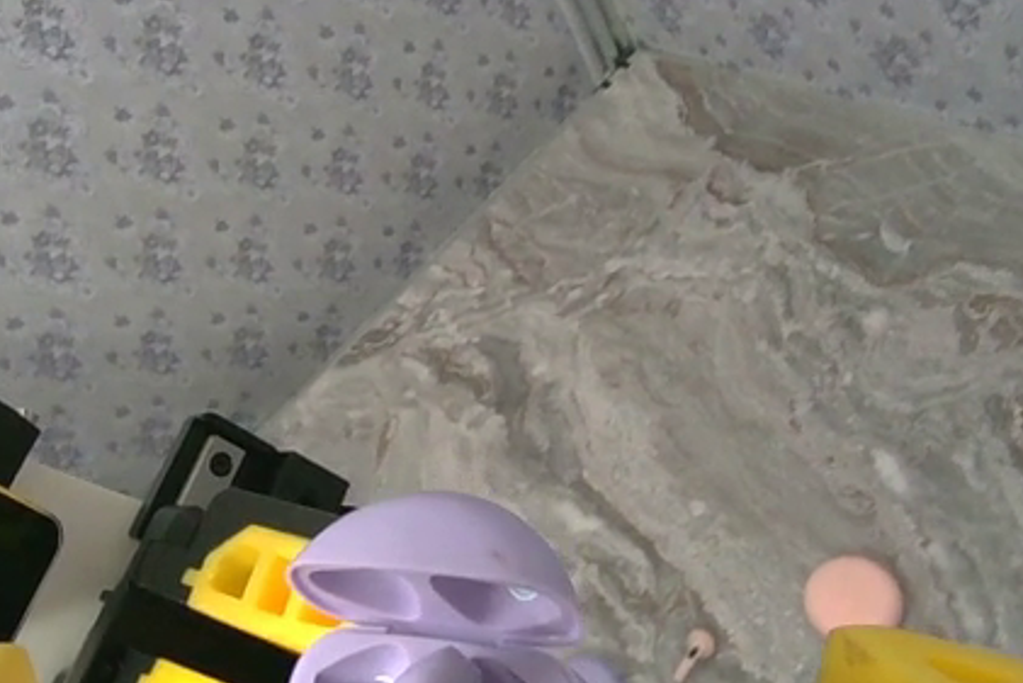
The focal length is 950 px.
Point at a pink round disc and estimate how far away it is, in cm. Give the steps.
Position in the image: (846, 591)
Opposite edges: (806, 597), (898, 587)
Size in pixels = √((898 − 806)² + (597 − 587)²) = 93 px
Physical size ≈ 4.7 cm
Distance from the camera = focal length × physical size / size in pixels = 950 × 4.7 / 93 = 48.0 cm
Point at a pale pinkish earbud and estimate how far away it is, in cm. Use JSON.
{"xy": [701, 645], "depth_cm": 54.0}
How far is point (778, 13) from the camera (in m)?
0.77
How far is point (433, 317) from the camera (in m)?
0.83
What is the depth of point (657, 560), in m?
0.59
